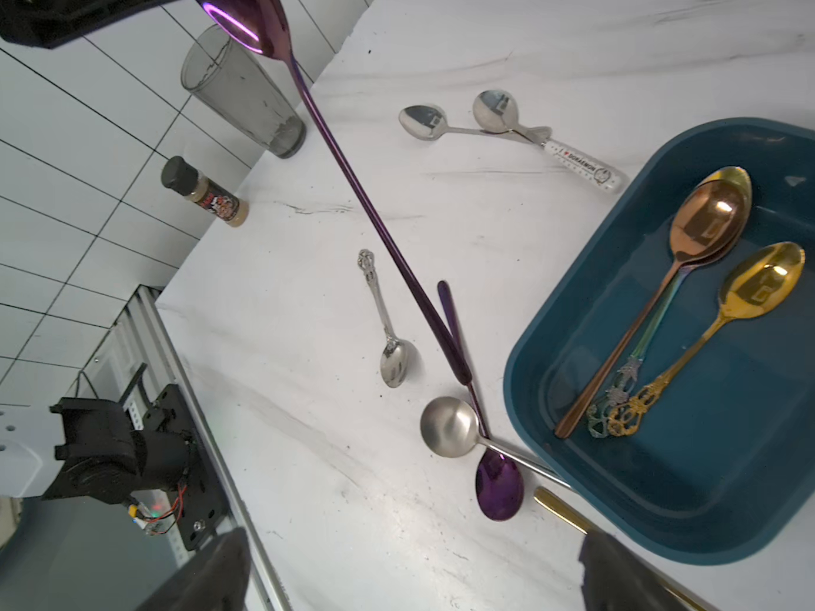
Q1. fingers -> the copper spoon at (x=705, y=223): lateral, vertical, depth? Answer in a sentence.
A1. The end effector reaches the copper spoon at (x=705, y=223) with its fingertips after moving 20.6 cm right, 2.6 cm up and 22.2 cm forward.

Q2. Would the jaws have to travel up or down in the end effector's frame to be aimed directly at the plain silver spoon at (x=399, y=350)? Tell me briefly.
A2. Go down.

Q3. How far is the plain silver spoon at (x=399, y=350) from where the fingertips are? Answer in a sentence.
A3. From the end effector fingertips to the plain silver spoon at (x=399, y=350) it is 29.7 cm.

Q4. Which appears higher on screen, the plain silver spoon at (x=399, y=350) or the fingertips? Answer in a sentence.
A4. In the photo, the plain silver spoon at (x=399, y=350) appears higher than the fingertips.

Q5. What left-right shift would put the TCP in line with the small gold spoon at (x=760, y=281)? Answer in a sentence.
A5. Centering the tool tip on the small gold spoon at (x=760, y=281) calls for a sideways translation of 22.9 cm right.

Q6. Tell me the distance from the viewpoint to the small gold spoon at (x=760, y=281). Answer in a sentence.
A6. The camera is separated from the small gold spoon at (x=760, y=281) by 26.2 cm.

